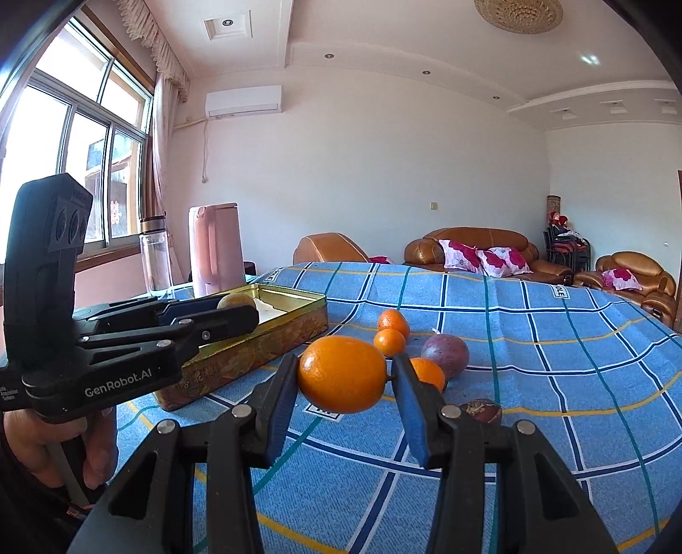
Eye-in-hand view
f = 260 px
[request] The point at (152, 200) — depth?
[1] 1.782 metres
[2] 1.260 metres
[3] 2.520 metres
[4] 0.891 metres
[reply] 1
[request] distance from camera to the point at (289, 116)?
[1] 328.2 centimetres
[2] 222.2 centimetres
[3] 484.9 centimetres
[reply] 2
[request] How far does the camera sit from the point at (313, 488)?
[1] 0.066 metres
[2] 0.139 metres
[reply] 2
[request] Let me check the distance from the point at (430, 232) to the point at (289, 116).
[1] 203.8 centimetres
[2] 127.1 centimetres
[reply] 1
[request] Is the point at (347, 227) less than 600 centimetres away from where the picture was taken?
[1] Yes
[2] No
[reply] 1
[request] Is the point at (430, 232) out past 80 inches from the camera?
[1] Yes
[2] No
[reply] 1
